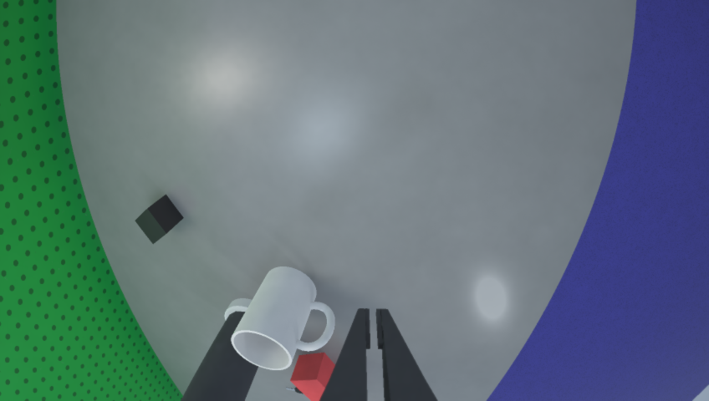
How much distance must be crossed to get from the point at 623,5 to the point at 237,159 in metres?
0.447

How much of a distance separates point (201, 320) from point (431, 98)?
0.515m

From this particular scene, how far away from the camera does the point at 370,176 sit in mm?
330

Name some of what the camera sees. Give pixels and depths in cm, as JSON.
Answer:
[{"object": "mug", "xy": [280, 320], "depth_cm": 33.0}, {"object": "box", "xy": [312, 374], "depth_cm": 44.5}, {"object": "cube", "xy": [159, 219], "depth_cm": 36.2}]

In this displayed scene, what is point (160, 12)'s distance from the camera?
27.5cm

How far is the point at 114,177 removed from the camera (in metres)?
0.393

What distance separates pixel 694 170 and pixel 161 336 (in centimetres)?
220.0

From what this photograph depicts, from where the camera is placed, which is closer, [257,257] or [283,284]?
[283,284]

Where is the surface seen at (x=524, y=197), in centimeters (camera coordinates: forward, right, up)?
(31.1, 18.1, 0.3)

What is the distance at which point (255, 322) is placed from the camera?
0.319 m

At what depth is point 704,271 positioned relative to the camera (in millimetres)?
1171

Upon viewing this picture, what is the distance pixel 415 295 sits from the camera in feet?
1.290

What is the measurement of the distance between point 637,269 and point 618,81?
171.9 cm

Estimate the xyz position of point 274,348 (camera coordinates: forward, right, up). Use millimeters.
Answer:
(366, -100, -185)

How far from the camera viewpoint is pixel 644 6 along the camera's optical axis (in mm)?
740

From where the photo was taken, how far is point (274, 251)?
397 millimetres

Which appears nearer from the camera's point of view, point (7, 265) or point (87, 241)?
point (7, 265)
